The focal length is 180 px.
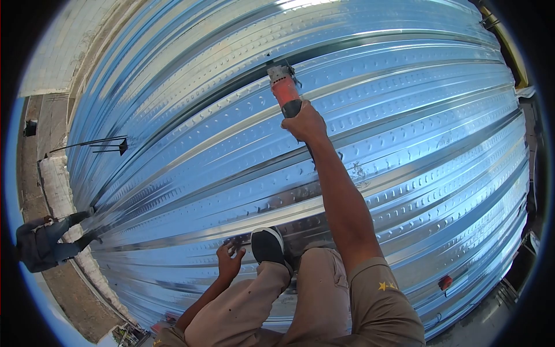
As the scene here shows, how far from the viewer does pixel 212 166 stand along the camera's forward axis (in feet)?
1.910

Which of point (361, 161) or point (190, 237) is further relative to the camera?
point (190, 237)

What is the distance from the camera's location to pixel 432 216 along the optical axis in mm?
463

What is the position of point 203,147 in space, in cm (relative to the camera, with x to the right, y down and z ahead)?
(-25.9, -10.5, 58.8)

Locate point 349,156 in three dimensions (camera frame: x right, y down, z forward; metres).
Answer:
(0.227, -0.064, 0.521)

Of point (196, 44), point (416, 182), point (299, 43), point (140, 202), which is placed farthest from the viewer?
point (140, 202)

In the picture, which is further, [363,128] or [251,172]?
[251,172]

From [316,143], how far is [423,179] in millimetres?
404

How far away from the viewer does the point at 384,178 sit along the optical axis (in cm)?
50.4

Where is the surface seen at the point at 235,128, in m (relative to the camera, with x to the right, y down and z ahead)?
(-0.132, -0.156, 0.554)

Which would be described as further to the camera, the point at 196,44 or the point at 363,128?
the point at 196,44

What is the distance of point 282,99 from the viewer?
441 millimetres

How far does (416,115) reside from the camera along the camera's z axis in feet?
1.418

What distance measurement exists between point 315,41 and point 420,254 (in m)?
0.894

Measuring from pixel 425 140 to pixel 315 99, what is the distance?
409 mm

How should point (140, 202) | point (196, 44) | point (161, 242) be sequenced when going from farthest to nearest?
point (161, 242) → point (140, 202) → point (196, 44)

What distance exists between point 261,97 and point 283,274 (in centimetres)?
58.3

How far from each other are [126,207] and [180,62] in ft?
2.855

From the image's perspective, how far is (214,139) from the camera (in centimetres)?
57.8

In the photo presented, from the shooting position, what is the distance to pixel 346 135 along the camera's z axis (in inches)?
20.04

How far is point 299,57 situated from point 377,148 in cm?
43.2

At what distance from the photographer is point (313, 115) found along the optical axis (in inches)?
14.92

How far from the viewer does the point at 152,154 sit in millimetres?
739
